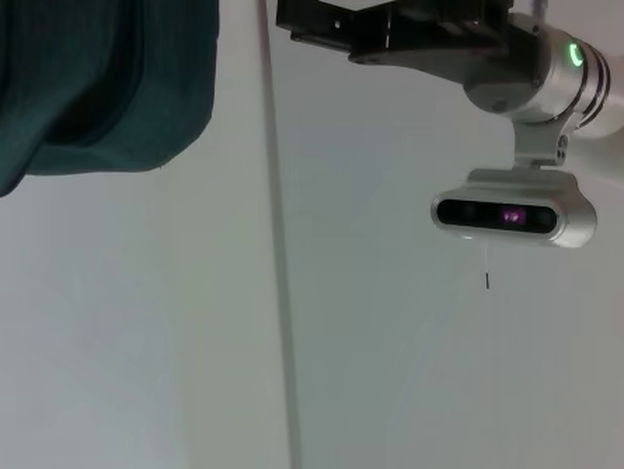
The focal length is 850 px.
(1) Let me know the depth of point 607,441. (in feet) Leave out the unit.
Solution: 4.3
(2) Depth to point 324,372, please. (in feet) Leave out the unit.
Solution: 4.6
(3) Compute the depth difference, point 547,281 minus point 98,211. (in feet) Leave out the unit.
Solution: 1.3
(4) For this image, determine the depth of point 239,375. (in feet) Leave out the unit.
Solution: 4.0
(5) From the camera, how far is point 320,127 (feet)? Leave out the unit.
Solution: 4.6
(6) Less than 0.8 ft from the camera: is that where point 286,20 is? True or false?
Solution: False.
